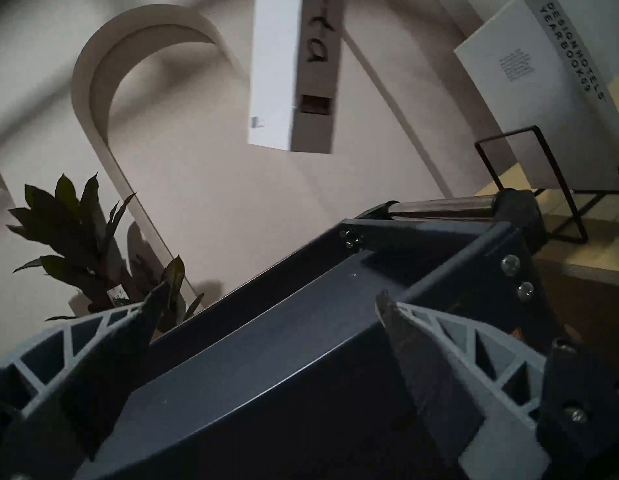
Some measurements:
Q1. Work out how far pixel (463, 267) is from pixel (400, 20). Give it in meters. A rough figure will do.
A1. 2.0 meters

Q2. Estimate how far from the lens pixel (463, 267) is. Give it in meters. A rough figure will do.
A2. 0.2 meters

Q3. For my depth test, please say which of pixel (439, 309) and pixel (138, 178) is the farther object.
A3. pixel (138, 178)

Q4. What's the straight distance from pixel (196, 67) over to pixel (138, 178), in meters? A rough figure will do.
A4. 0.7 meters

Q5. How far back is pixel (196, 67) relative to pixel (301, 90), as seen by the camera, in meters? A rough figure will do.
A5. 1.3 meters

